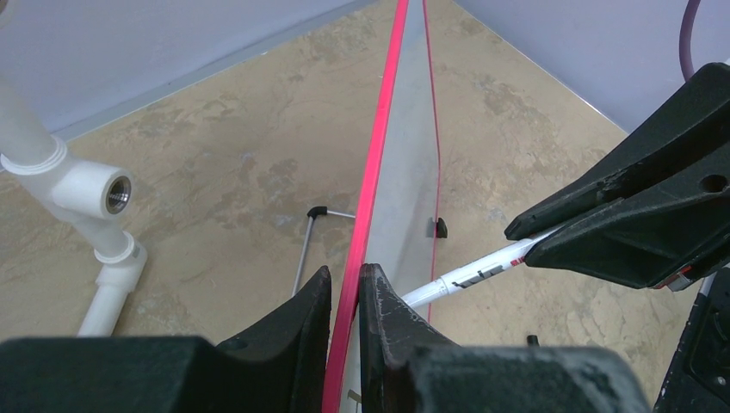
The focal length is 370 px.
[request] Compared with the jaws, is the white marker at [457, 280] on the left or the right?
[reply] right
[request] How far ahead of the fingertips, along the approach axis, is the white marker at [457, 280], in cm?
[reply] 1.0 cm
